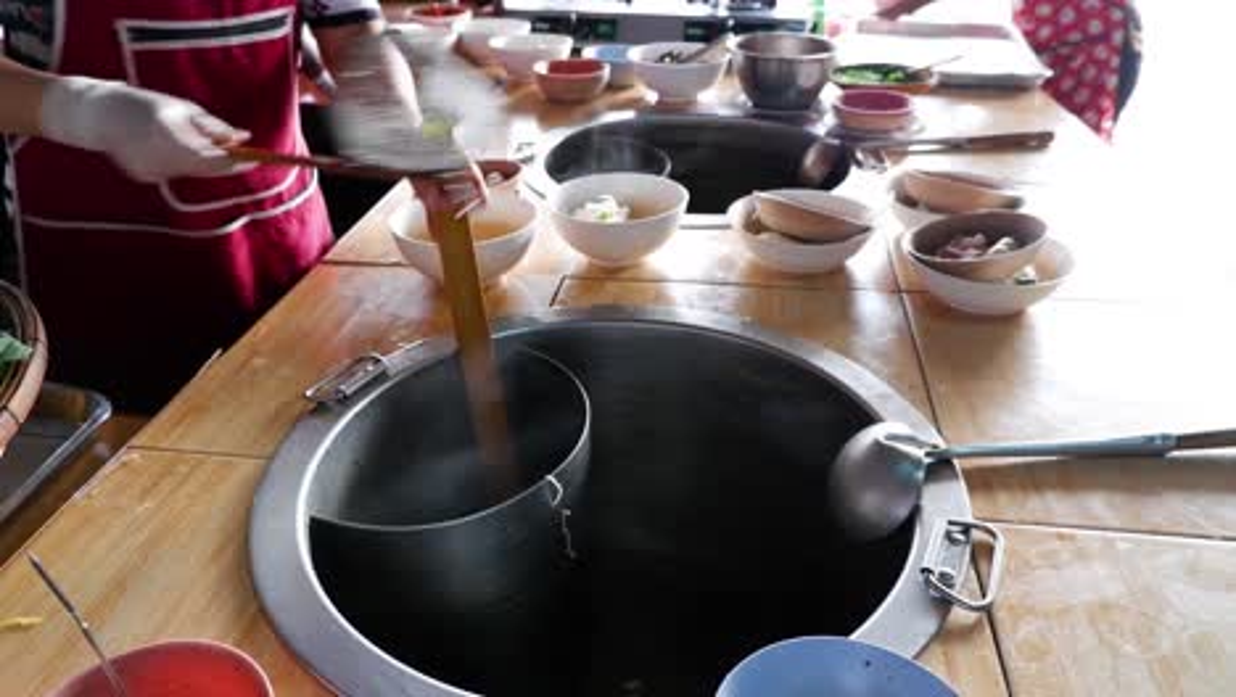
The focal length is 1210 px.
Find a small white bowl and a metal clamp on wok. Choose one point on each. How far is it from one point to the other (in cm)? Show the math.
Small white bowl: at (996, 289), depth: about 128.5 cm
Metal clamp on wok: at (357, 376), depth: about 123.0 cm
Gap in the image plane: about 67.4 cm
Depth gap = 128.5 - 123.0 = 5.5 cm
Straight-line distance = sqrt(gap in the image plane^2 + depth gap^2) = sqrt(67.4^2 + 5.5^2) = 67.6 cm
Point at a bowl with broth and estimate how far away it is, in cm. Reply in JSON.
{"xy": [487, 236], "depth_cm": 145.0}
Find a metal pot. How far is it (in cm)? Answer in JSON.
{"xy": [783, 69], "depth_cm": 188.1}
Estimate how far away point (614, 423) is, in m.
1.450
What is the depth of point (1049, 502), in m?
1.067
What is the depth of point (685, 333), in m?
1.332
